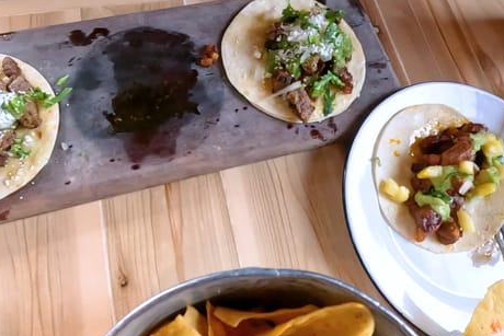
> is the tortilla chip located at [270, 316] more distant from the lens than the taco located at [441, 178]
Yes or no?
No.
> is point [494, 34] more distant from the lens than point [158, 207]
Yes or no?
Yes.
> Find the real distance, not the image one, between the taco located at [441, 178] and point [491, 173]. Use mm. Use a full sentence.
The taco located at [441, 178] and point [491, 173] are 40 mm apart.
> Work out how far point [388, 141] is from the camera's viewpoint. Use mm. Use a full sentence.
In this image, the depth of point [388, 141] is roughly 631 mm.
> Can you tell how far point [491, 173] is from the camera in mm? Use a full sentence.
Point [491, 173] is at a depth of 622 mm.
